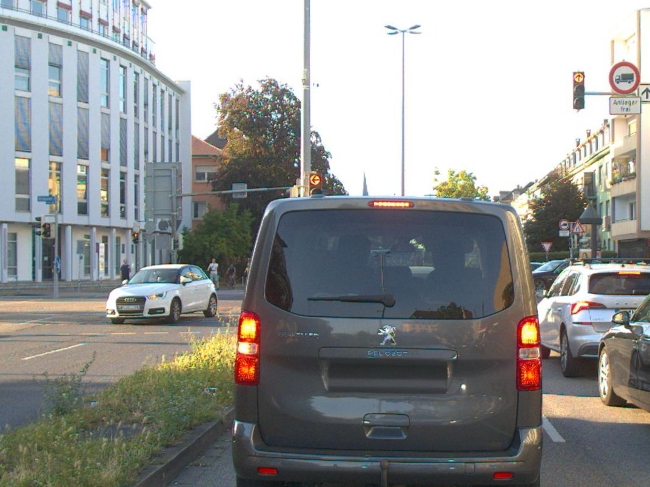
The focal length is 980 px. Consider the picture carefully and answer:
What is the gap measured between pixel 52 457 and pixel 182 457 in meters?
0.89

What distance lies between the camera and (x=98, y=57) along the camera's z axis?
226 feet

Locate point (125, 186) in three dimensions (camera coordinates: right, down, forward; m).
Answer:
(-14.21, -3.87, 72.28)

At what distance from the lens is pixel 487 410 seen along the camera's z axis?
213 inches

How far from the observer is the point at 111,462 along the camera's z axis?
6.64 meters

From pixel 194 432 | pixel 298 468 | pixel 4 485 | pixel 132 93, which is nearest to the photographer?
pixel 298 468

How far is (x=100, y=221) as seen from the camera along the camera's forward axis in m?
68.9

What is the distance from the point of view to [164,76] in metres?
79.6

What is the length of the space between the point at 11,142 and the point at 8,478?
59274 millimetres

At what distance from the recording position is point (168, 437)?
25.1 feet

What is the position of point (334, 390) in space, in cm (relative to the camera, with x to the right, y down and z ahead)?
(5, 79, 549)

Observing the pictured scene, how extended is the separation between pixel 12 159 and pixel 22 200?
353 cm

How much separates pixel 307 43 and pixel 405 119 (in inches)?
1379

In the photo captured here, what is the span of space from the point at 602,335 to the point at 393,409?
8053 mm

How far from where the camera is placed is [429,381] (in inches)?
214

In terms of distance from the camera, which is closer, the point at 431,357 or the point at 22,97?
the point at 431,357

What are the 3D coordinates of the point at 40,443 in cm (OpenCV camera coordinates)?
(-200, 135, 715)

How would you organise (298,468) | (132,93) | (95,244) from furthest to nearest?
(132,93), (95,244), (298,468)

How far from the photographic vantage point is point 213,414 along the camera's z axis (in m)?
8.89

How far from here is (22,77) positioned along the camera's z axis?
63.5 meters

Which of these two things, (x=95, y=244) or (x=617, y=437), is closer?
(x=617, y=437)

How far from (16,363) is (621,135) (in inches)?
2478

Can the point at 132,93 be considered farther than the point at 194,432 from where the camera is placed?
Yes
